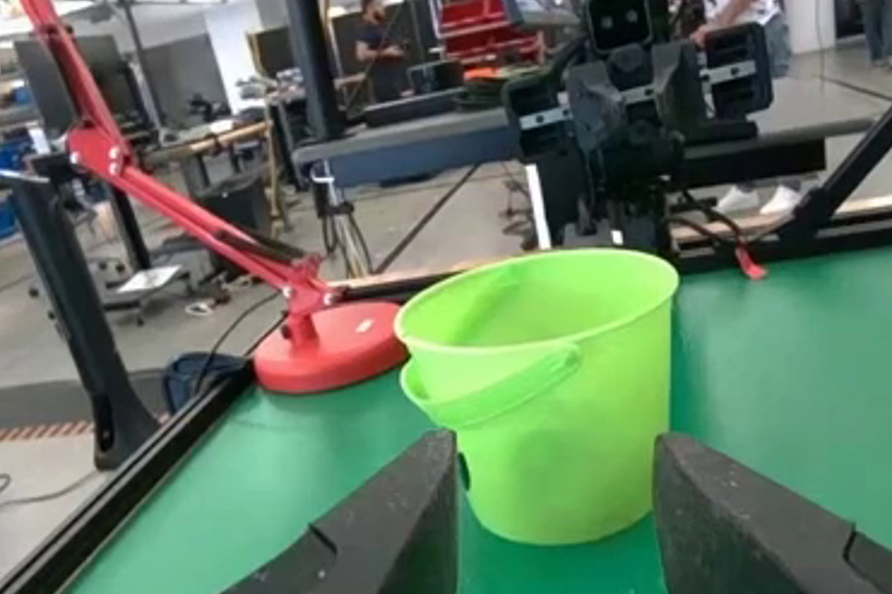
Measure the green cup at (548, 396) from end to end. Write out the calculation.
Physical size ≈ 13.0 cm
Edge pixels: (407, 396), (669, 396)
Size in pixels = 669 − 407 = 262 px
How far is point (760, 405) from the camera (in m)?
0.48
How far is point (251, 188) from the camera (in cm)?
463.3
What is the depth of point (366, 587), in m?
0.06
